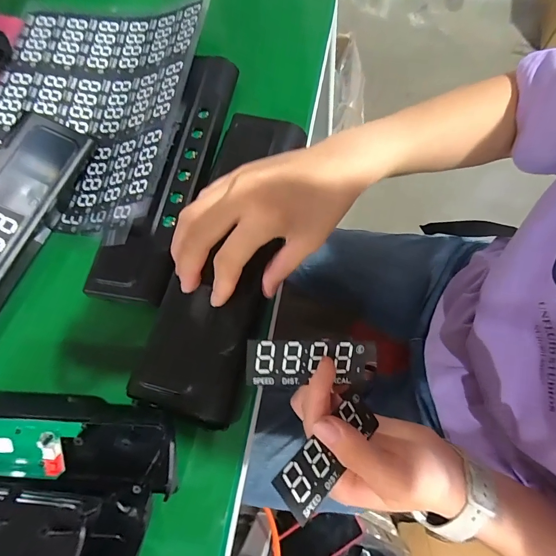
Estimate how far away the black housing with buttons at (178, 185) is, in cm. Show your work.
Opposite edges: (211, 56), (120, 300)
True size ≈ 23.2 cm
Apparent size = √((211 - 120)² + (300 - 56)²) = 260 px
Focal length ≈ 350 px
Depth = focal length · true size / apparent size = 350 · 23.2 / 260 = 31.2 cm
